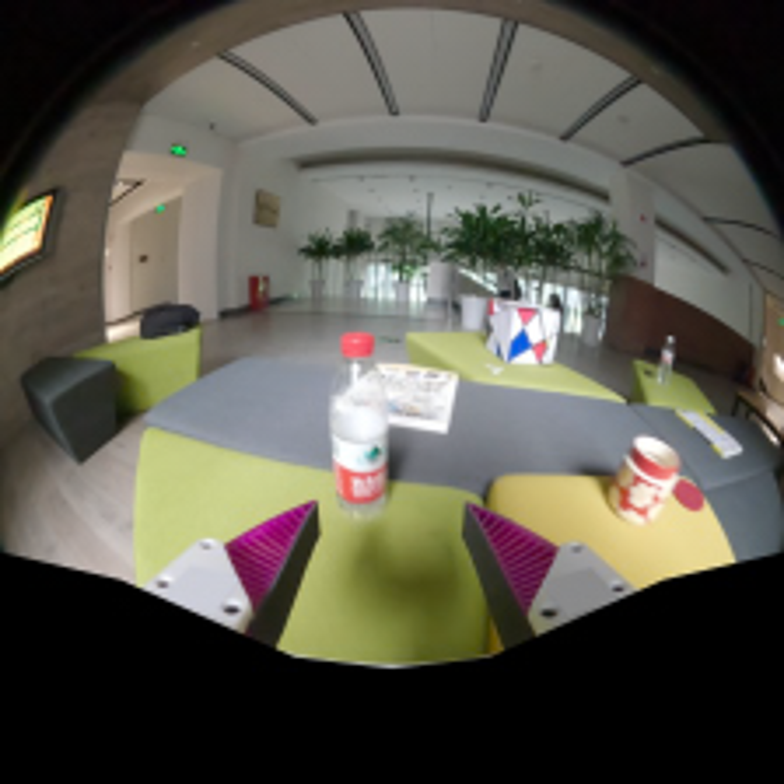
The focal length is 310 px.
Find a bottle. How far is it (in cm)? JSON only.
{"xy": [358, 407], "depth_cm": 30.8}
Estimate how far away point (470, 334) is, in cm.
146.7
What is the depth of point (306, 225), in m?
6.021
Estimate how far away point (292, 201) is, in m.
5.178
